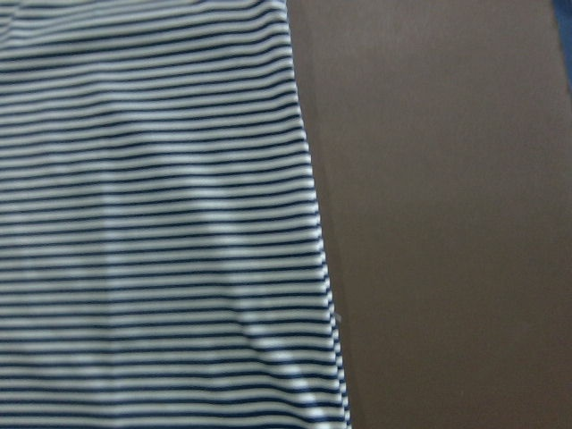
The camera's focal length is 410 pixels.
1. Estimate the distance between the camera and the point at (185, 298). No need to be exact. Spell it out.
two hundred fifteen millimetres
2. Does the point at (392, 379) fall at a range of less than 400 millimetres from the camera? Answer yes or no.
yes
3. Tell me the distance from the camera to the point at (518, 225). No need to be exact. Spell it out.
one hundred ninety-eight millimetres
